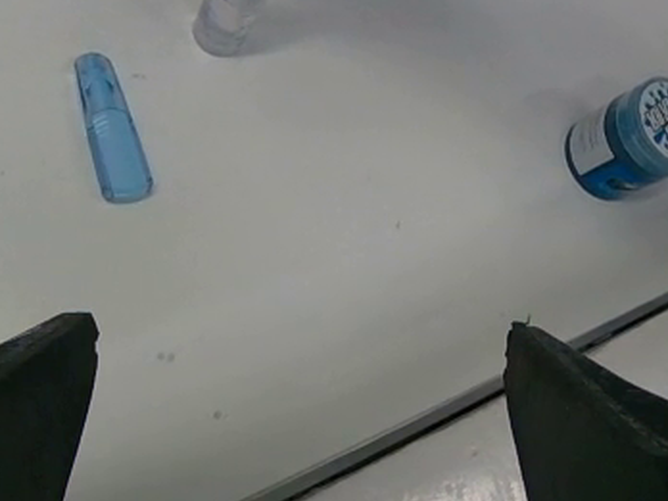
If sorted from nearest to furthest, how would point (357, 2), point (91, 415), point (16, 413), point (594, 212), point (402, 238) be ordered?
point (16, 413)
point (91, 415)
point (402, 238)
point (357, 2)
point (594, 212)

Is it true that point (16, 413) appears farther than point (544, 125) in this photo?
No

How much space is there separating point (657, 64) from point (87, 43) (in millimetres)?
440

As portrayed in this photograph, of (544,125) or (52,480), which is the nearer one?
(52,480)

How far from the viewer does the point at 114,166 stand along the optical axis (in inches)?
15.50

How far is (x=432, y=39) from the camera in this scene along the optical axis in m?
0.519

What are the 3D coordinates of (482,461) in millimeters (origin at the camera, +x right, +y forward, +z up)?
(86, 438, -122)

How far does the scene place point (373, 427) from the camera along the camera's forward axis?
426 millimetres

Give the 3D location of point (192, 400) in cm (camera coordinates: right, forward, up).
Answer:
(-7.3, 39.0, -7.8)

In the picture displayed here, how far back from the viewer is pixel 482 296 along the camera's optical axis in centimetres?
47.8

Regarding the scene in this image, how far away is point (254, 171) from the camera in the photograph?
0.438 m

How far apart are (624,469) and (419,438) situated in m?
0.352

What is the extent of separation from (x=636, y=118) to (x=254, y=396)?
0.295m

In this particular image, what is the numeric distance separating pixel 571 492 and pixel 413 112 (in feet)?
1.337

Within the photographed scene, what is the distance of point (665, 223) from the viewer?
56.0 cm

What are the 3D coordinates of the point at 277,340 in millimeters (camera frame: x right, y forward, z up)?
(-31, 417, -50)

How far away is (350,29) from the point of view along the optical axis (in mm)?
492

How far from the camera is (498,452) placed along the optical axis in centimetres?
44.3

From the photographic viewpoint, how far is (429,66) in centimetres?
51.1

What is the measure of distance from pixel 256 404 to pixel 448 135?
220 millimetres

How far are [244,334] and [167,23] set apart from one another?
188 millimetres

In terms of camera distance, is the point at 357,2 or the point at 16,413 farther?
the point at 357,2

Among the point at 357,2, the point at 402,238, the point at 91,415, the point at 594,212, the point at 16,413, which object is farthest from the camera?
the point at 594,212
